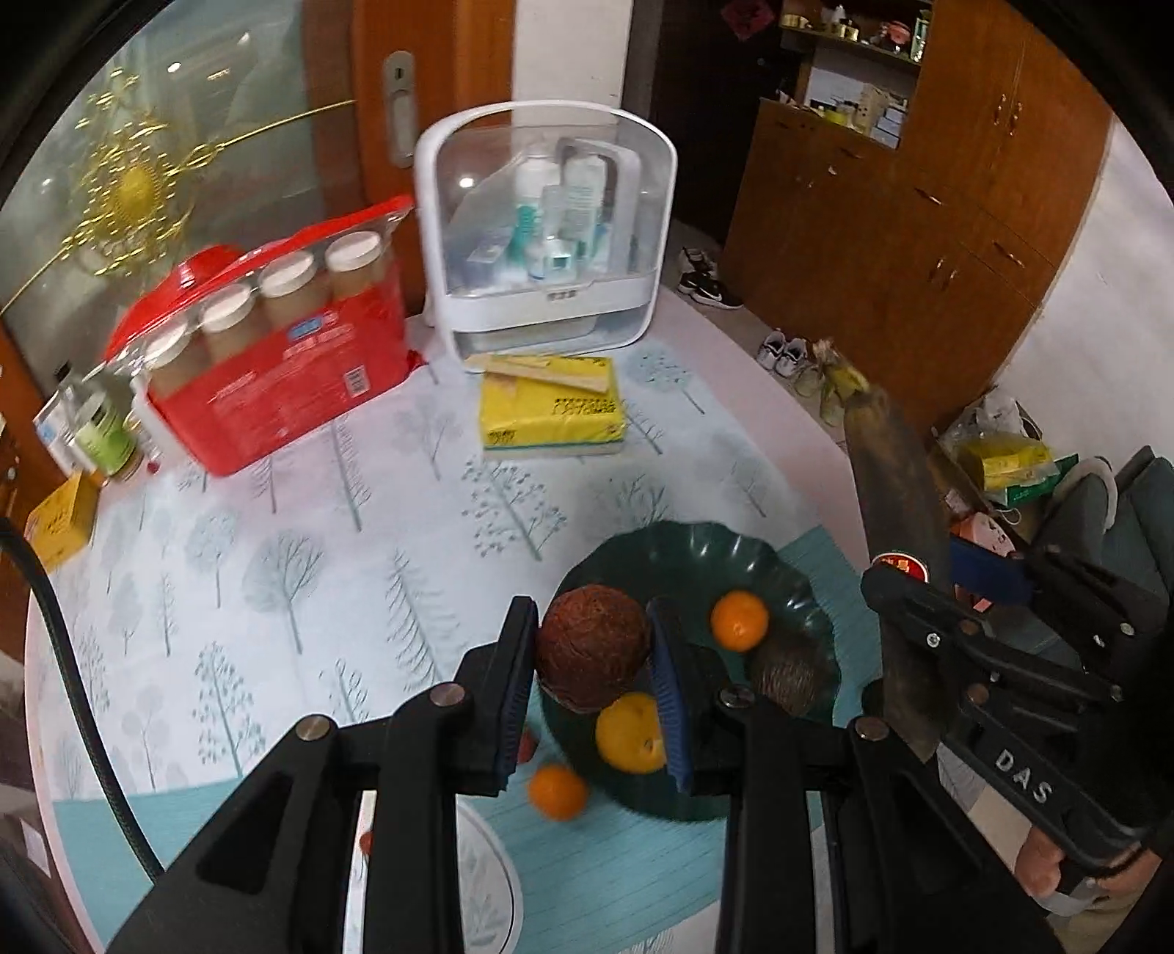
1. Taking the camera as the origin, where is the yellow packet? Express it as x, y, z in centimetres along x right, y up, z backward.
(-2.8, 7.6, -39.8)
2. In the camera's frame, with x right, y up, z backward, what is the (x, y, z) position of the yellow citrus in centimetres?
(2.7, -14.6, -25.2)
